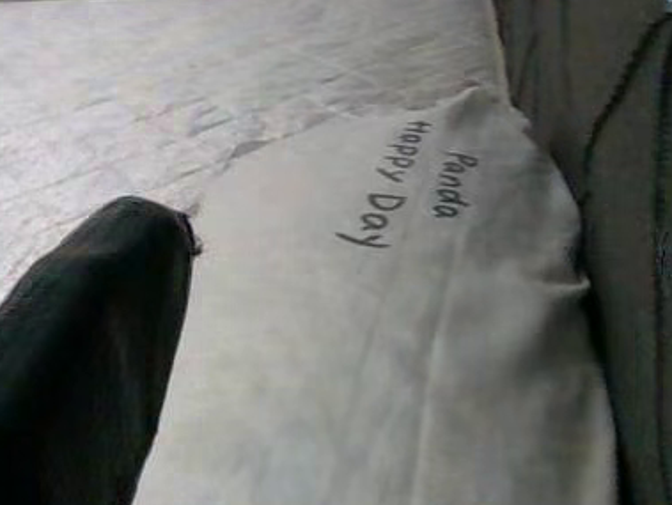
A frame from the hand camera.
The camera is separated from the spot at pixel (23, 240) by 80 cm.
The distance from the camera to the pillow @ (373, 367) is 36 cm.
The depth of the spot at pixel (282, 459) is 33 cm.
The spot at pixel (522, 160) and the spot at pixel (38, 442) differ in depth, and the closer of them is the spot at pixel (38, 442).
